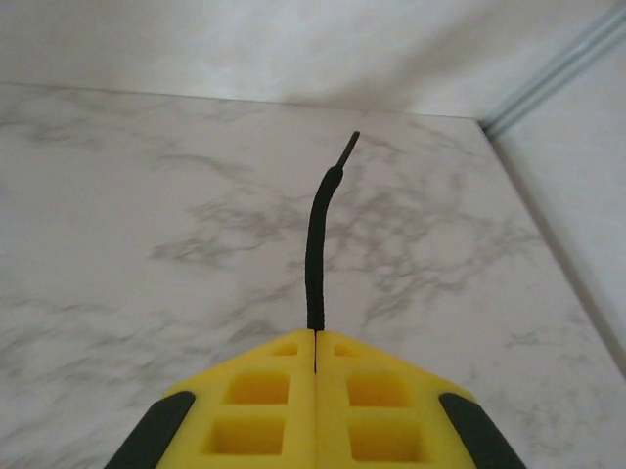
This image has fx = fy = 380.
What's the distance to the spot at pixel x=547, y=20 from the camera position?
Its depth is about 47.1 centimeters.
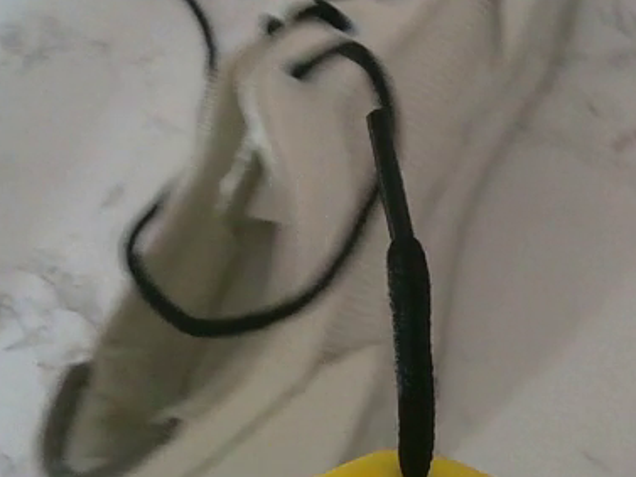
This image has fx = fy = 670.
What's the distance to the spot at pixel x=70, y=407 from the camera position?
Its depth is about 15.6 centimeters.
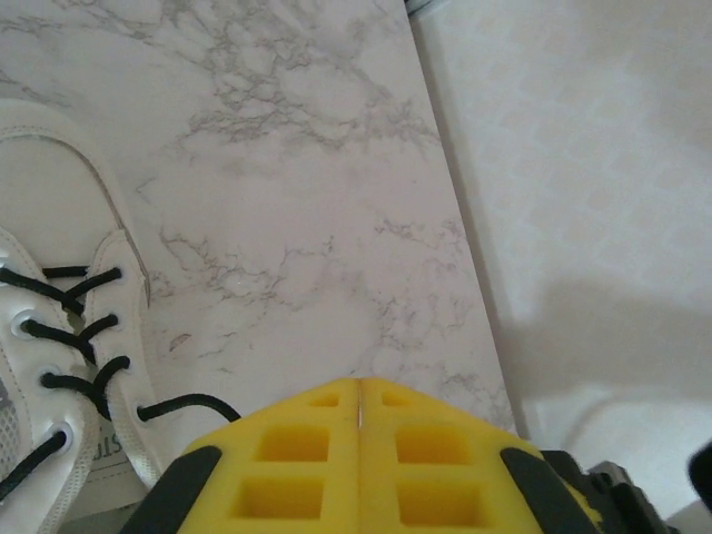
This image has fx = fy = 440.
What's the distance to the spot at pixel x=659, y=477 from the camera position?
Its depth is about 51.7 centimeters.
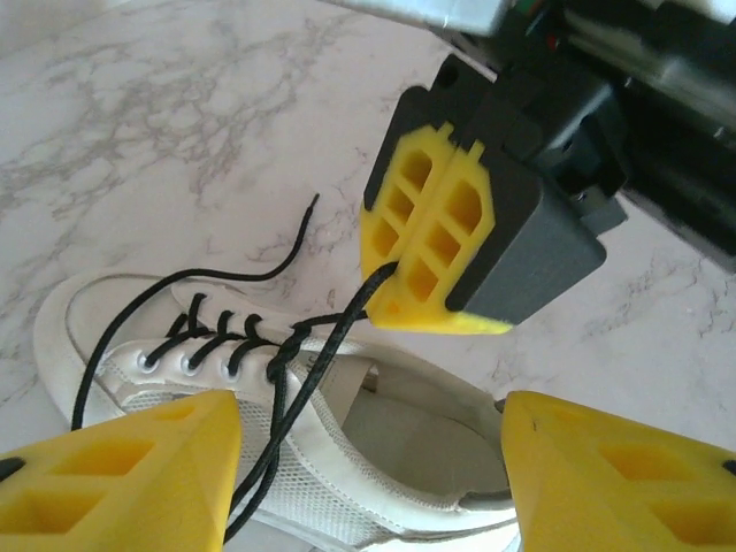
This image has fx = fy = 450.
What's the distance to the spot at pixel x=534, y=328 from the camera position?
Its depth is about 27.9 centimeters.
